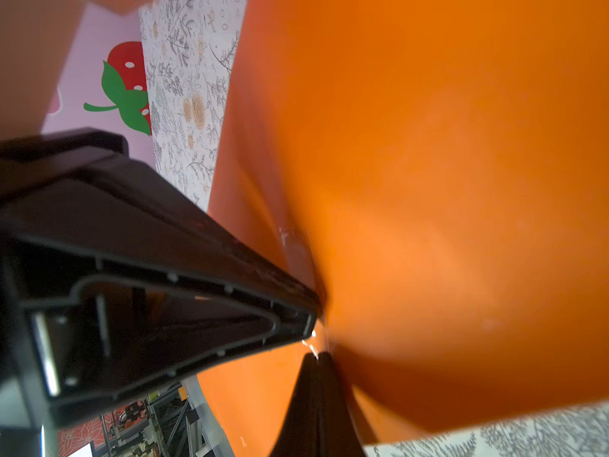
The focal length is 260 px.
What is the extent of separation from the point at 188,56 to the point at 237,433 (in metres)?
0.367

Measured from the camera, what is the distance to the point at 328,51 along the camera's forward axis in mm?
60

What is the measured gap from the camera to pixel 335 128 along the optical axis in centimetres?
6.4

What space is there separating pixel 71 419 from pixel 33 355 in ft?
0.087

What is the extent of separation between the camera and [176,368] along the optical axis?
84mm

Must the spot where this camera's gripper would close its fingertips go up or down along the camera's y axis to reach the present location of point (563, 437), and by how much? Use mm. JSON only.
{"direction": "down", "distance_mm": 35}

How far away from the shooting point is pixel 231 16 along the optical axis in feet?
0.753

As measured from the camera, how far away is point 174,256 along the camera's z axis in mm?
68

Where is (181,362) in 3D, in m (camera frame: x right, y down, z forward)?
(-0.038, 0.039, 0.084)

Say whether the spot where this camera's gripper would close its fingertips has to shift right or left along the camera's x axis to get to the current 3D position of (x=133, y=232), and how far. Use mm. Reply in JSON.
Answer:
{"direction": "left", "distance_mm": 46}

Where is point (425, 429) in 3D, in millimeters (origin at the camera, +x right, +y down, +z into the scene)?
(36, 56, 75)

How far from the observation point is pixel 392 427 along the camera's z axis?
0.270ft

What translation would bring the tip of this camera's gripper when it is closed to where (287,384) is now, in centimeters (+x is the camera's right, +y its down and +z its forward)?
(-1.2, 2.1, 2.8)

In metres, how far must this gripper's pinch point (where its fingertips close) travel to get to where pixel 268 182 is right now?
0.067

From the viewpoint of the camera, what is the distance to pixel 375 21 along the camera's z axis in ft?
0.169

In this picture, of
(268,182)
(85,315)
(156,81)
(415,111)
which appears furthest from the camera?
(156,81)

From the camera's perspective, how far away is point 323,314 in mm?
93

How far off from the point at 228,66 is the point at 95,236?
0.245m

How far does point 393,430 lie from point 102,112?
0.667 meters

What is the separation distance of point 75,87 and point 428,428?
675 mm

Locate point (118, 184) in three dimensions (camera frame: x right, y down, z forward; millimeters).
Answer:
(-52, -12, 75)

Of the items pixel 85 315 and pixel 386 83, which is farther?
pixel 85 315

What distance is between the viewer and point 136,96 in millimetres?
539

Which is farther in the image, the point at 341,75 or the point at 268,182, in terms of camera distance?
the point at 268,182

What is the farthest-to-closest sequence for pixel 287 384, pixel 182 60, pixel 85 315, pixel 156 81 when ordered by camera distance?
pixel 156 81 → pixel 182 60 → pixel 287 384 → pixel 85 315

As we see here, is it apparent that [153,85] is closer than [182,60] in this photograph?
No

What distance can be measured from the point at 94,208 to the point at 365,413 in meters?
0.099
